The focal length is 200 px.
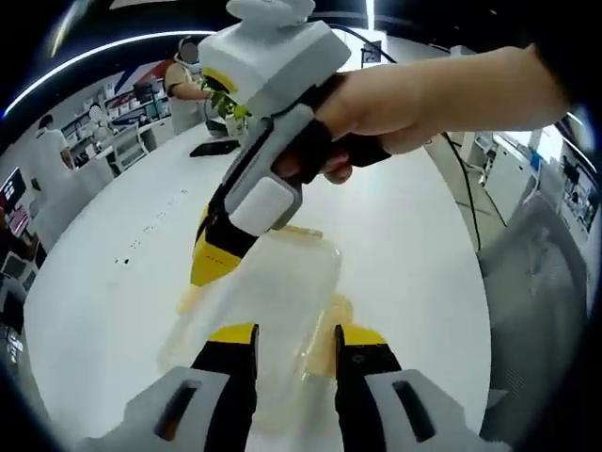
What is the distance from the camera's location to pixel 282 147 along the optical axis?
0.086 metres

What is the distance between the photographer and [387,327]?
184 mm

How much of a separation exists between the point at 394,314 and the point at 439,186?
1.188ft

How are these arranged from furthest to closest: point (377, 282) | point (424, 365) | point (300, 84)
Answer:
1. point (377, 282)
2. point (424, 365)
3. point (300, 84)

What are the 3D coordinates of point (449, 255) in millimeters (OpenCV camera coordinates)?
(235, 35, 243)

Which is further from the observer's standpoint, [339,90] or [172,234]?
[172,234]

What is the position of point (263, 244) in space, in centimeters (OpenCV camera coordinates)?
(-4.8, 1.6, 27.7)

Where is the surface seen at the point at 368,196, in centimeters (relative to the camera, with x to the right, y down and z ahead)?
(13.1, -6.8, 35.1)

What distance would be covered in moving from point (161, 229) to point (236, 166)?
27.8 centimetres

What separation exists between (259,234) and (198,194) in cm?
35.2

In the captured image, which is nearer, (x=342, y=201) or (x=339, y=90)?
(x=339, y=90)

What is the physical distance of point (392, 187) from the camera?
37.4cm

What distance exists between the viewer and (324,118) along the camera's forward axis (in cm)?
8.3

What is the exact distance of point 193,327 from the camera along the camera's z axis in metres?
0.189

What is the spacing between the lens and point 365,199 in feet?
1.135

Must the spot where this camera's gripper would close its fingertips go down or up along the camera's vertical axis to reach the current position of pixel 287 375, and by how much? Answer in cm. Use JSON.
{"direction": "down", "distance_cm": 8.5}

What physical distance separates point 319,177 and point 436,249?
26.7 centimetres

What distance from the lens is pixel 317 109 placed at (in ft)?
0.272

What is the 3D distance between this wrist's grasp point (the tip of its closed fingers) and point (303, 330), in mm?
83

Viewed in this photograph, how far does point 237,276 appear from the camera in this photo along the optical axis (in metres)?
0.240

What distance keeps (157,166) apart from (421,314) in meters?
0.822

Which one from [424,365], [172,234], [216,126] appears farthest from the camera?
[216,126]

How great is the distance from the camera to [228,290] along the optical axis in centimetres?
22.6

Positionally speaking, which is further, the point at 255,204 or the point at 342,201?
the point at 342,201

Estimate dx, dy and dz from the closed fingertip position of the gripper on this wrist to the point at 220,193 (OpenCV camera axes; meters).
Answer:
(-0.057, -0.081, 0.021)

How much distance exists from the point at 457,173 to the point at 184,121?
3171mm

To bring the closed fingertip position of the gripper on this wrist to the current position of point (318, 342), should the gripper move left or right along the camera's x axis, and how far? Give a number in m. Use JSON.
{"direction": "right", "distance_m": 0.023}
